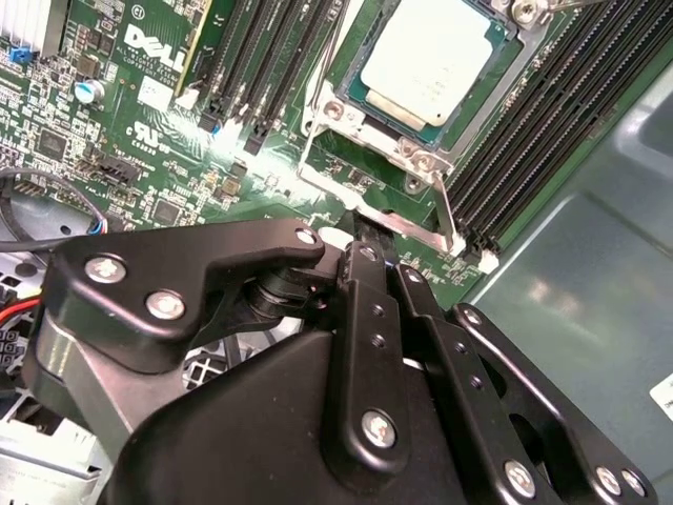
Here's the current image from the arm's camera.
more distant of the surface at 578,319 / the surface at 122,303	The surface at 578,319
depth order the surface at 37,453 vs the surface at 422,444 - farther	The surface at 37,453
viewer distance to the surface at 582,485	0.080 metres
the surface at 89,355 depth value	0.066 metres
